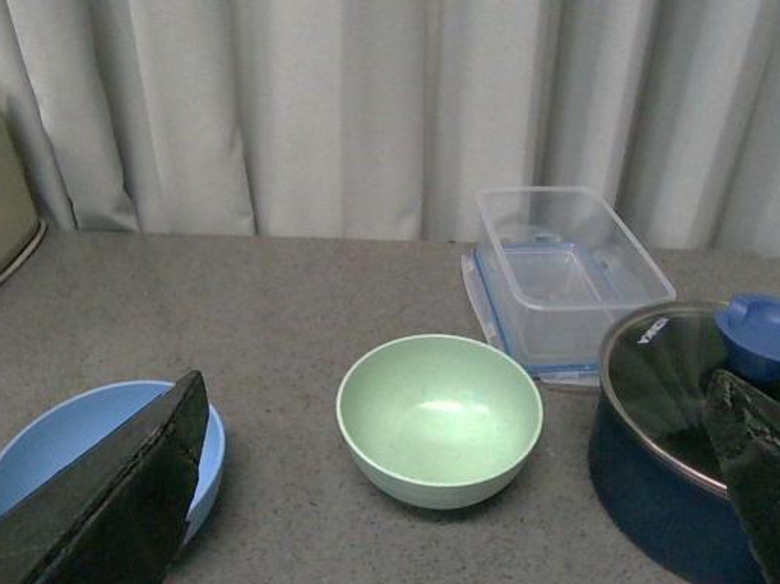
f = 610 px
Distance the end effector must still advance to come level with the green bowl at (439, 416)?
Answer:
around 25.2 cm
